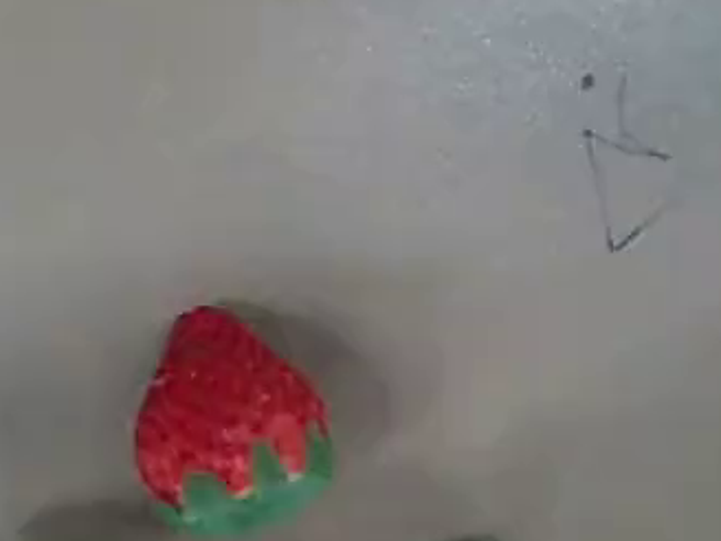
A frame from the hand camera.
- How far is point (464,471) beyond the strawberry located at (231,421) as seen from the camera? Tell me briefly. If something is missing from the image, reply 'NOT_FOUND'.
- 0.9 inches.
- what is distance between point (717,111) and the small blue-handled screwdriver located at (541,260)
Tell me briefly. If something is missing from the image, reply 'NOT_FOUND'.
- NOT_FOUND
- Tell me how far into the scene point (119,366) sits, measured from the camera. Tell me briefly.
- Looks like 5.9 inches.
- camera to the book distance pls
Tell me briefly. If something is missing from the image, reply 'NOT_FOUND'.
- NOT_FOUND
